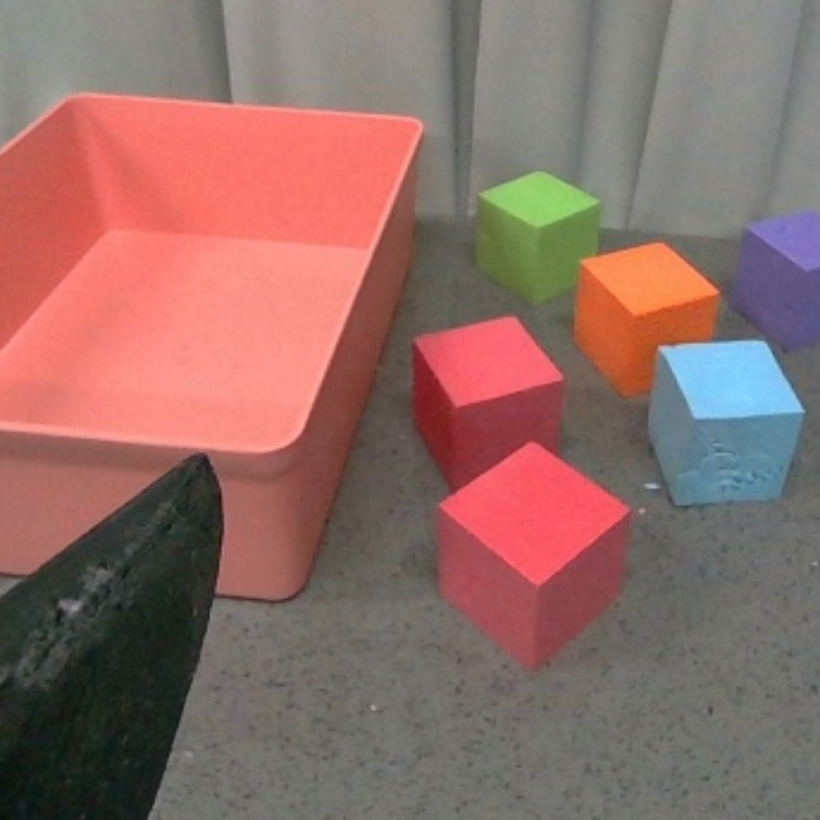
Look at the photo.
Of two statements, 'the purple cube at (x=802, y=270) is left of the centre' and 'the purple cube at (x=802, y=270) is right of the centre', which is true, the first or the second?
the second
Would turning the camera to the left make the purple cube at (x=802, y=270) drift toward the edge of the frame?
yes
